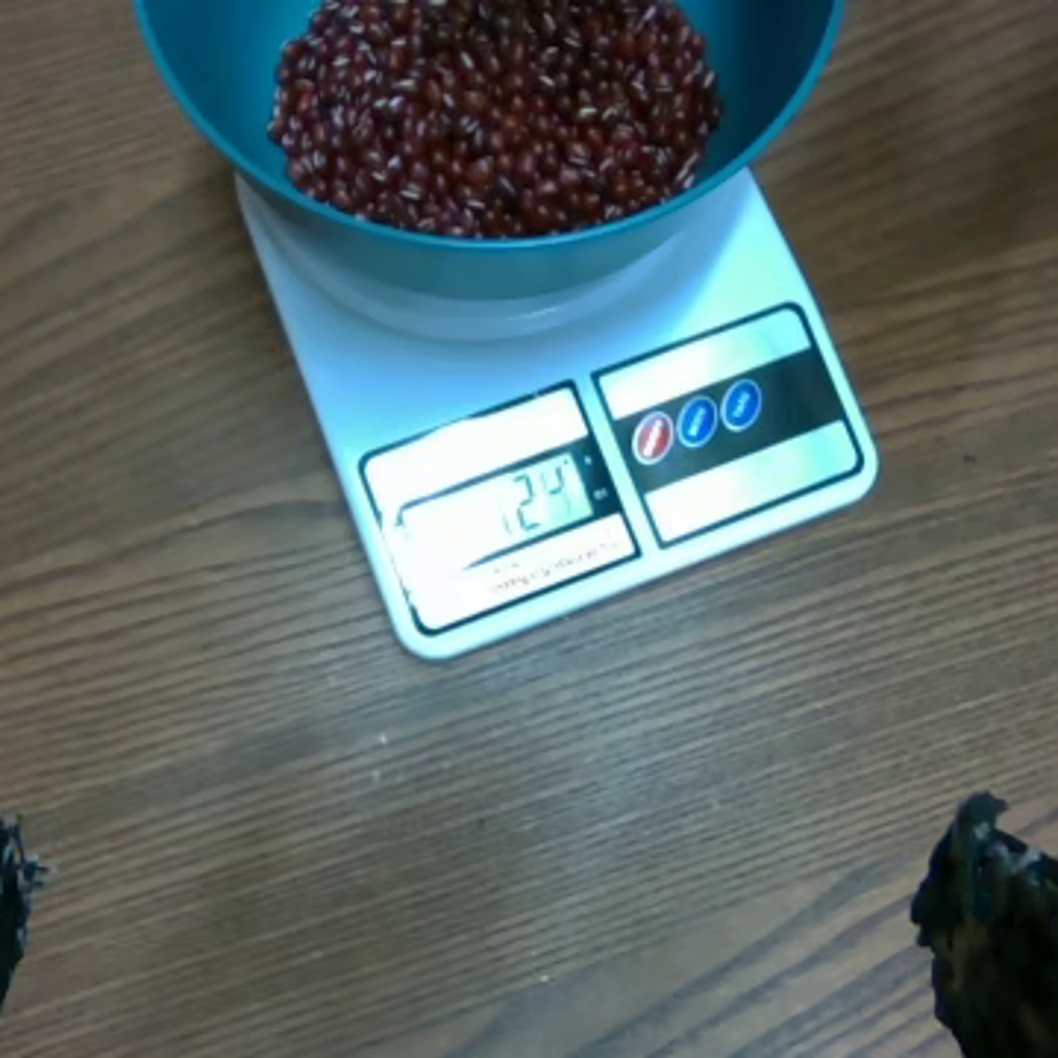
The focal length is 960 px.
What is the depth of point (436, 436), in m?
0.278
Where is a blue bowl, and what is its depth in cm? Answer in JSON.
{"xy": [213, 69], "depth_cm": 24.3}
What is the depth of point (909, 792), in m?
0.277
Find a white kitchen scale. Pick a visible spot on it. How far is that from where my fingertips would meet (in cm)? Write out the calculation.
Where the fingertips would meet: pixel (479, 869), depth ≈ 9.5 cm
White kitchen scale: pixel (598, 430), depth ≈ 28.0 cm
Forward = object depth - fingertip depth = 28.0 - 9.5 = 18.5 cm
Right of the fingertips ≈ 3.3 cm
Down from the fingertips ≈ -6.3 cm
Distance = √(forward² + right² + down²) = √(18.5² + 3.3² + (-6.3)²) = 19.8 cm
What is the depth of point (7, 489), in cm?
29.4
